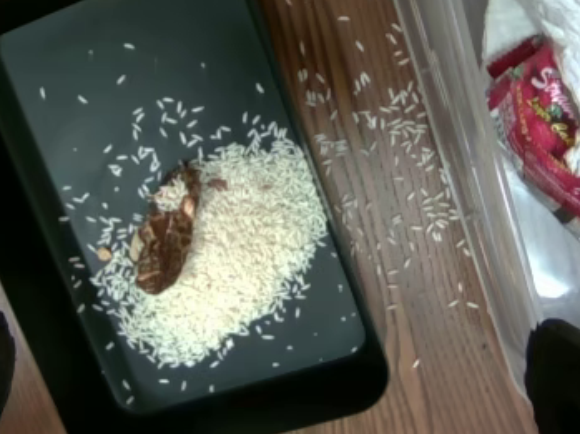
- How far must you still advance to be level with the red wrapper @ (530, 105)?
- Something like 18.0 cm.
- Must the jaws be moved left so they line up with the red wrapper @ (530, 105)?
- no
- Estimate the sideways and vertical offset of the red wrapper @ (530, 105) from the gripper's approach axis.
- It's 12.8 cm to the right and 2.6 cm down in the gripper's frame.
